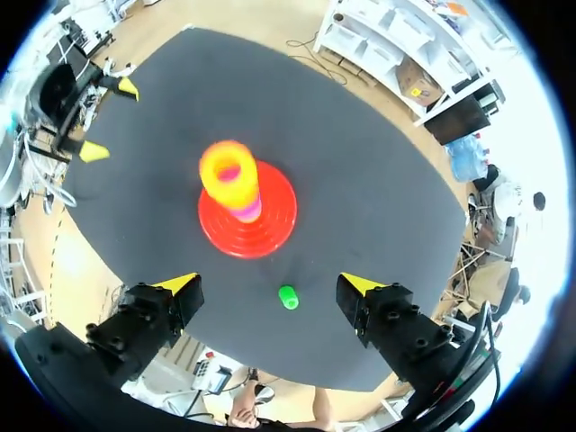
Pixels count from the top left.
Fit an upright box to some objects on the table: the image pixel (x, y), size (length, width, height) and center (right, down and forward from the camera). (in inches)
- green cylinder: [288, 297], [1.2, 1.1, 2.1], [0.1, 5.4, 12.2] in

